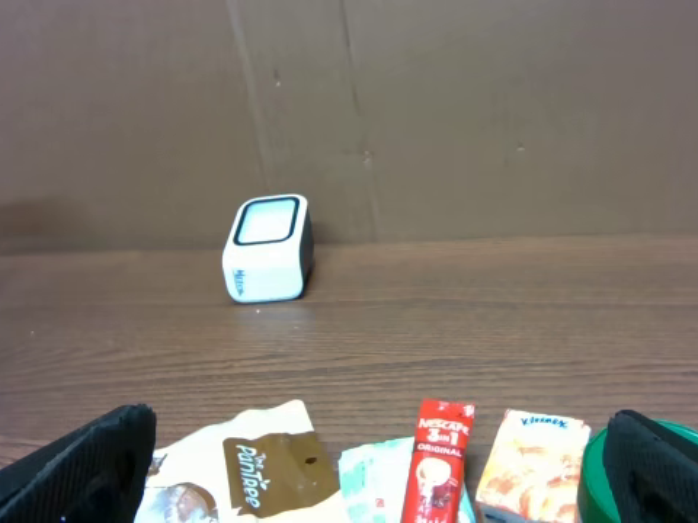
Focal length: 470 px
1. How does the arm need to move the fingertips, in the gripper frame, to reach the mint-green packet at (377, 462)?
left 0.3 centimetres, down 15.8 centimetres, forward 13.5 centimetres
